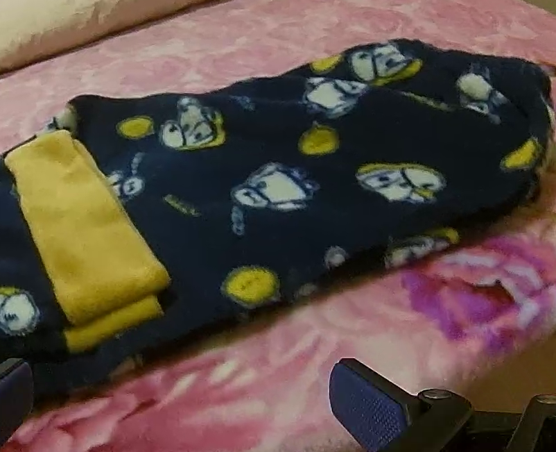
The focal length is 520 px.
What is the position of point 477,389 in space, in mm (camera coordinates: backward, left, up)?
(-245, -105, -81)

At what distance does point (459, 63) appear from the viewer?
378 millimetres

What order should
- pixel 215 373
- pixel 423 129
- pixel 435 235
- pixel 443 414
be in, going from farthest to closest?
pixel 423 129 > pixel 435 235 > pixel 215 373 > pixel 443 414

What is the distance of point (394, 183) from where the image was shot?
0.33 metres

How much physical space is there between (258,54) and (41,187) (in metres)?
0.36

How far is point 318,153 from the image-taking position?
14.60 inches

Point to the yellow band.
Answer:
[89, 232]

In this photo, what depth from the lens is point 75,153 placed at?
14.26 inches

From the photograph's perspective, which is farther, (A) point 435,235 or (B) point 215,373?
(A) point 435,235

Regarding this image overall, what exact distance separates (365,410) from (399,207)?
0.21m

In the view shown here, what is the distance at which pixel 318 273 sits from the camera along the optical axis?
0.932 ft

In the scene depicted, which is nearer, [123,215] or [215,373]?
[215,373]

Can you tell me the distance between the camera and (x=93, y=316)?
25.9 cm

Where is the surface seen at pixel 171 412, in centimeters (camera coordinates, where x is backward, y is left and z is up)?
(-24.2, 5.0, -9.2)

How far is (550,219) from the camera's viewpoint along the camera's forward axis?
315mm

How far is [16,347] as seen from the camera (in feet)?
0.80

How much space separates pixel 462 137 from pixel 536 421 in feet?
0.92

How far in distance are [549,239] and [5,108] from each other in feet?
2.14
